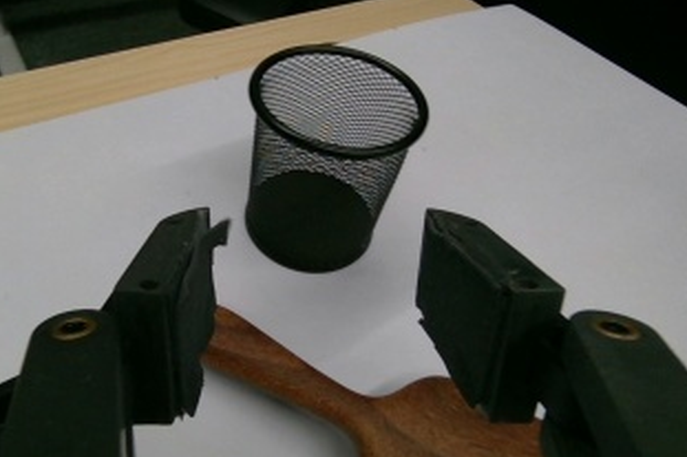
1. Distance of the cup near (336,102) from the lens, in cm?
27.3 cm
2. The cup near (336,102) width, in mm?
78 mm
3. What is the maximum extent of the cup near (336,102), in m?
0.127 m
